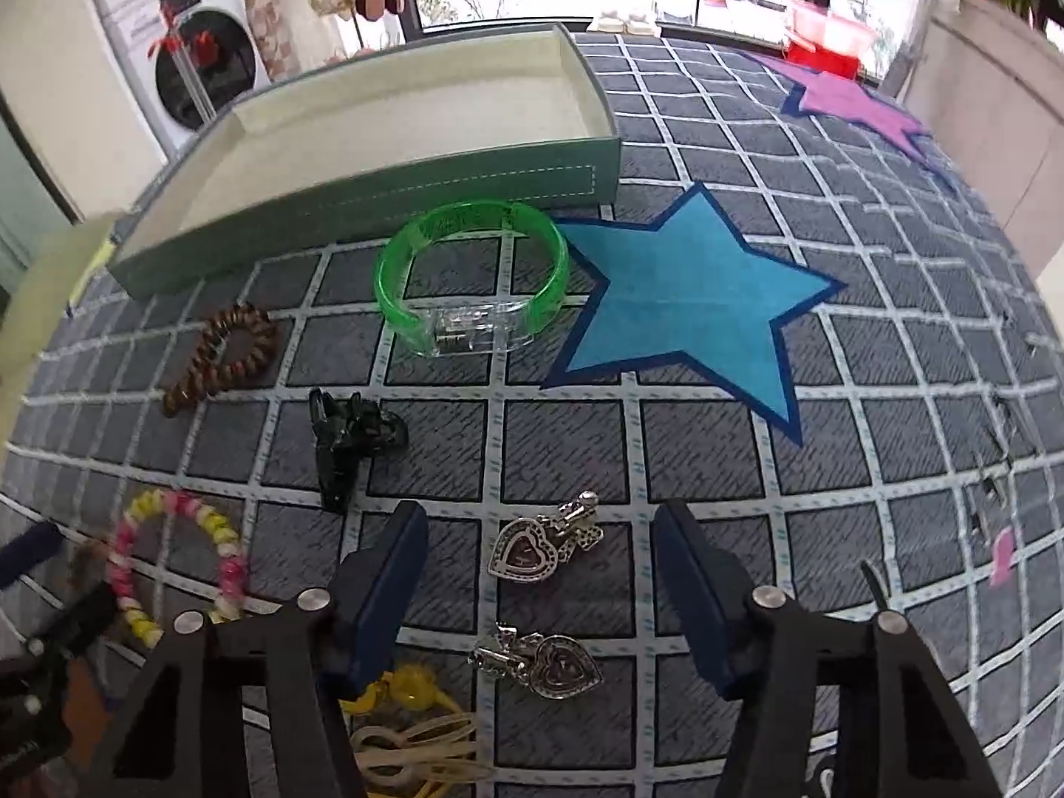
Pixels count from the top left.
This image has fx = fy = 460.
<question>wondering how long the heart charm is</question>
<answer>3.3cm</answer>
